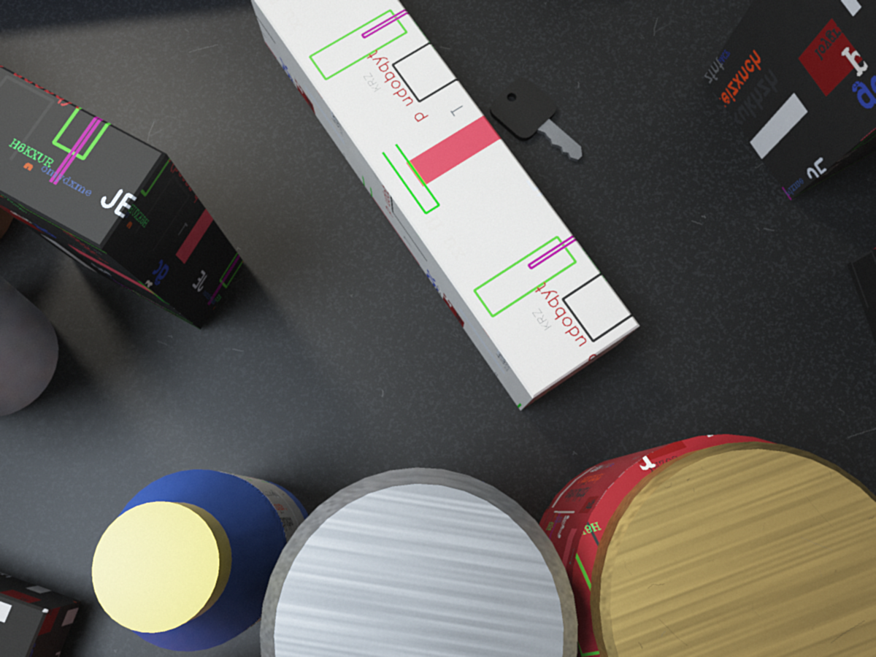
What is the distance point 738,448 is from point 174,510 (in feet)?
0.453

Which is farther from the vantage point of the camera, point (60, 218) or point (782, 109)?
point (782, 109)

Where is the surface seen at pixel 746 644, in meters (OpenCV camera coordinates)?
(0.071, 0.073, 0.184)

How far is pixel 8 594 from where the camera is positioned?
0.262 meters

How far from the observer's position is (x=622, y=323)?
0.905ft

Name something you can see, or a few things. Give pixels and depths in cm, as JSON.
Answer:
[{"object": "bottle", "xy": [194, 557], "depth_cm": 19.1}, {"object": "key", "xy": [531, 116], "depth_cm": 32.8}]

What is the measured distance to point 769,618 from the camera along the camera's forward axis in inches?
7.31

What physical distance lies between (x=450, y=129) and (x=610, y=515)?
0.153 meters

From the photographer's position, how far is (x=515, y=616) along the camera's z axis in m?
0.183

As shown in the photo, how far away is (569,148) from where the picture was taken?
326mm

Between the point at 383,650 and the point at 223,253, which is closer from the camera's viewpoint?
the point at 383,650

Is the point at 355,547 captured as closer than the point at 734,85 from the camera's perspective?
Yes

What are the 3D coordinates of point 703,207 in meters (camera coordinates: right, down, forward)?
(0.108, -0.049, 0.324)

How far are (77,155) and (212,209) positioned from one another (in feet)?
0.336

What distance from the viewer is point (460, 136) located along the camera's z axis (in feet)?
0.953

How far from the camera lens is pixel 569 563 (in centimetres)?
21.3

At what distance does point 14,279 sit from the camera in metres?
0.312

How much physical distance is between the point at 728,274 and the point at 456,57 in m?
0.143
